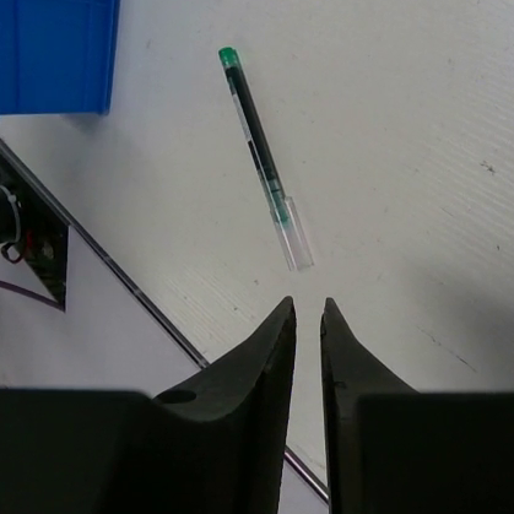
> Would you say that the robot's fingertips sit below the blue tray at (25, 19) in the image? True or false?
True.
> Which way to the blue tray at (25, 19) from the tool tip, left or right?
Hmm, left.
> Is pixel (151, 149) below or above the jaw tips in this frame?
Pixel (151, 149) appears above the jaw tips in the frame.
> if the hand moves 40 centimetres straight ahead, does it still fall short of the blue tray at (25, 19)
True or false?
false
